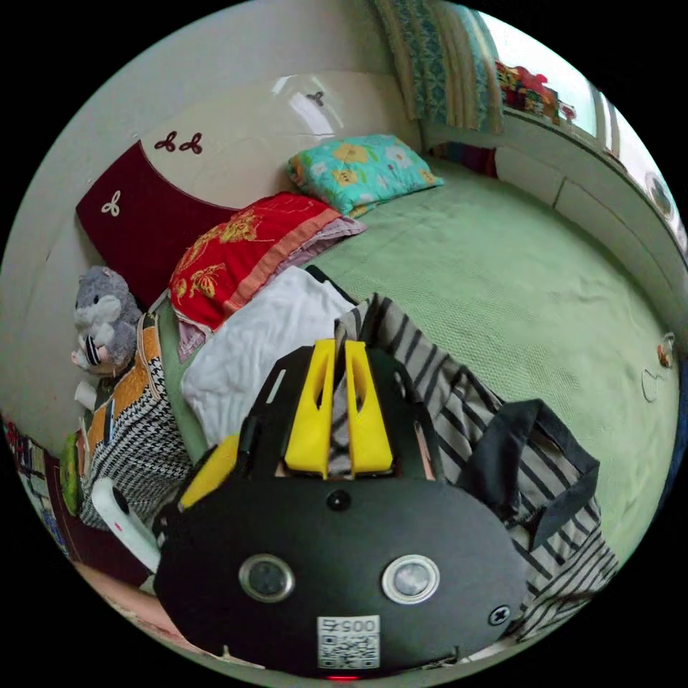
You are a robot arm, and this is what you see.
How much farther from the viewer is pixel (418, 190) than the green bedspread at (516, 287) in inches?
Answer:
approx. 12.2 in
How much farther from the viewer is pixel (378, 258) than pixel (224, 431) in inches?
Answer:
approx. 7.9 in
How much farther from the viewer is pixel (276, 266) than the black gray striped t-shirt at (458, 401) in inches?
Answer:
approx. 9.5 in
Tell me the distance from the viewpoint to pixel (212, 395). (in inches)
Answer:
approx. 13.4 in
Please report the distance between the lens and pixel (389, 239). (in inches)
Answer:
approx. 22.0 in
